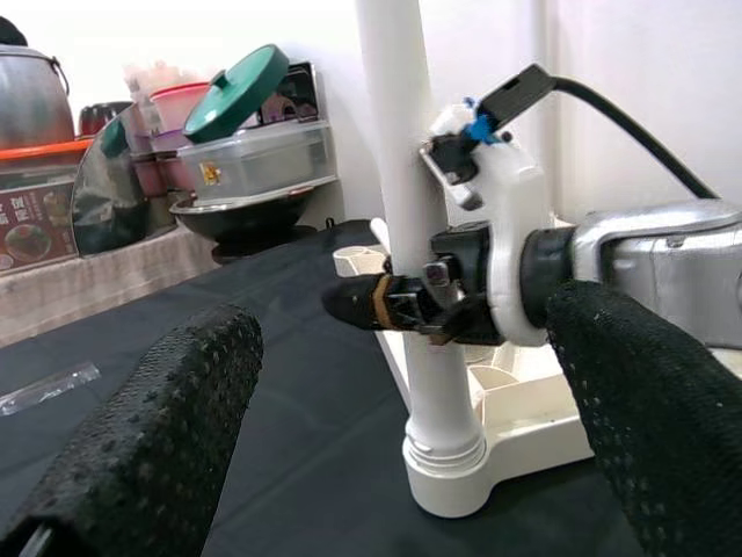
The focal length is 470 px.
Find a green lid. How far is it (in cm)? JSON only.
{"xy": [240, 89], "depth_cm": 93.5}
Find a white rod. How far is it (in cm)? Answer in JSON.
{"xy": [444, 429], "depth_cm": 27.3}
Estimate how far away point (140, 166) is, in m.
1.174
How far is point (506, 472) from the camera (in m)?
0.297
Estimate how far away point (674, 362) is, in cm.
6.7
